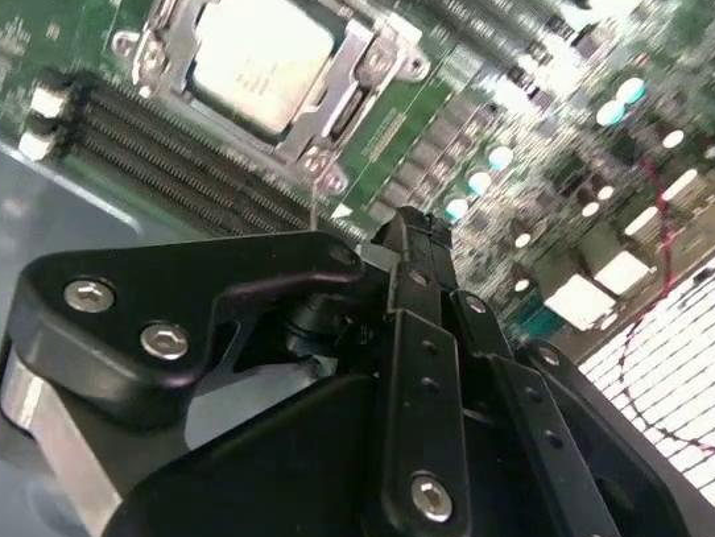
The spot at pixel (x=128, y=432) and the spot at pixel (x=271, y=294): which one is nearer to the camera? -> the spot at pixel (x=128, y=432)
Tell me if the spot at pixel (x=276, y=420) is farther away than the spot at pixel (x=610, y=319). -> nope
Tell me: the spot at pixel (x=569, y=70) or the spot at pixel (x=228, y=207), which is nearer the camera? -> the spot at pixel (x=569, y=70)
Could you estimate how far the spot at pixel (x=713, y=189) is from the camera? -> 18 cm
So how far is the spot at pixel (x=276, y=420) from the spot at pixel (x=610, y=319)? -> 17 cm
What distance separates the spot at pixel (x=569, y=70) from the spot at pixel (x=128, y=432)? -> 17 cm
